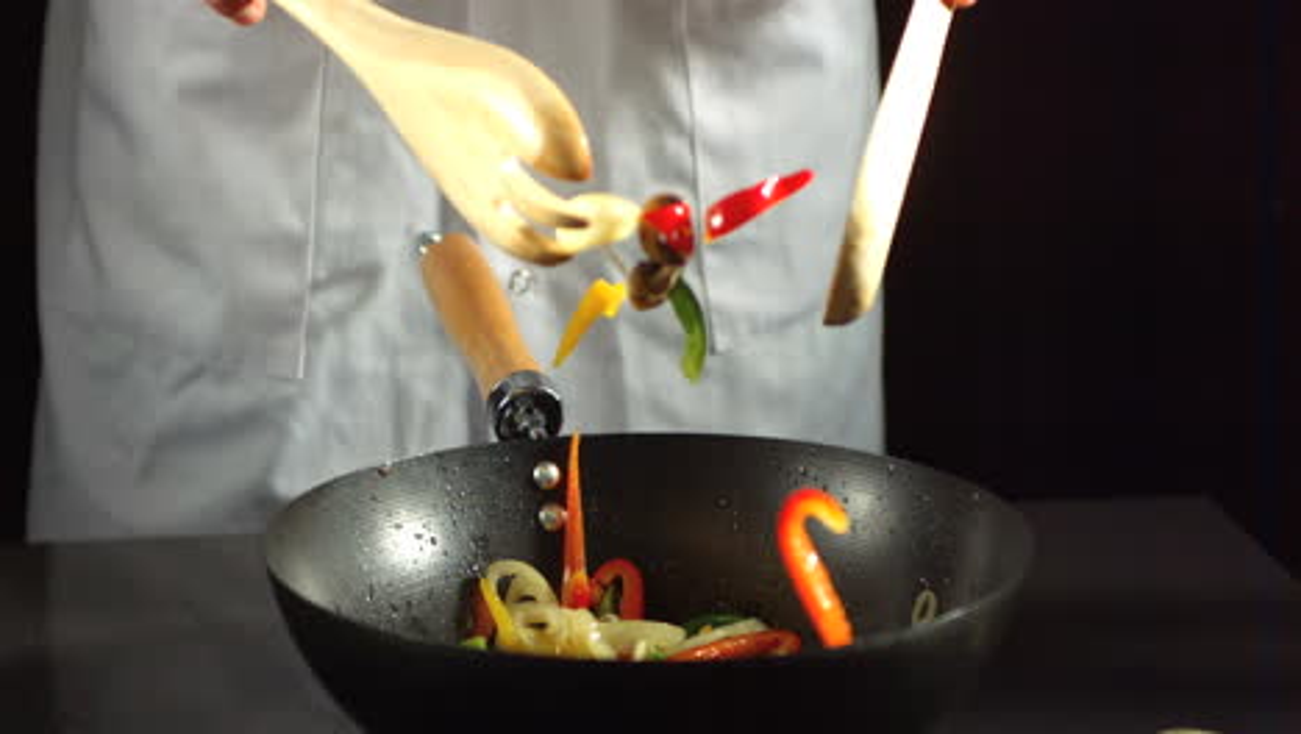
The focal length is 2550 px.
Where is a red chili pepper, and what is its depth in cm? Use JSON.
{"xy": [574, 537], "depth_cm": 107.0}
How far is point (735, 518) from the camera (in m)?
1.08
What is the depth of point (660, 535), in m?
1.09
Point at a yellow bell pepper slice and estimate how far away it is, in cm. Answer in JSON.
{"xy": [590, 312], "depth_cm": 96.5}
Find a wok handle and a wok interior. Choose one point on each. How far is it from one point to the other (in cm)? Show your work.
Wok handle: pixel (490, 340), depth ≈ 106.5 cm
Wok interior: pixel (646, 524), depth ≈ 108.9 cm
Difference in the image plane ≈ 10.1 cm
Depth difference = 108.9 - 106.5 = 2.4 cm
Distance = sqrt(difference in the image plane^2 + depth difference^2) = sqrt(10.1^2 + 2.4^2) = 10.4 cm
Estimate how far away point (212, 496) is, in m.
1.35
